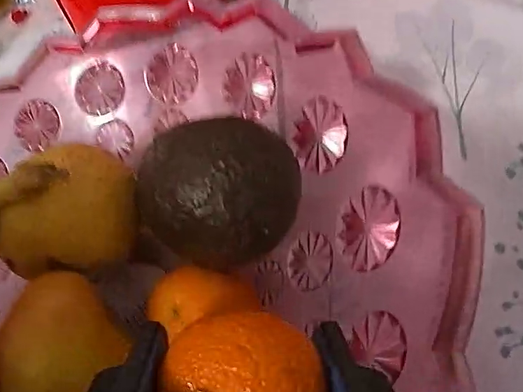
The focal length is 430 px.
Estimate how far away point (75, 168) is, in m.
0.160
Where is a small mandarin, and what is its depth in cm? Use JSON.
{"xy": [199, 300], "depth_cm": 14.8}
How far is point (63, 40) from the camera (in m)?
0.200
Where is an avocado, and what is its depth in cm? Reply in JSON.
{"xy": [220, 191], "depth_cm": 13.6}
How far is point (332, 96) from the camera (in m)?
0.152
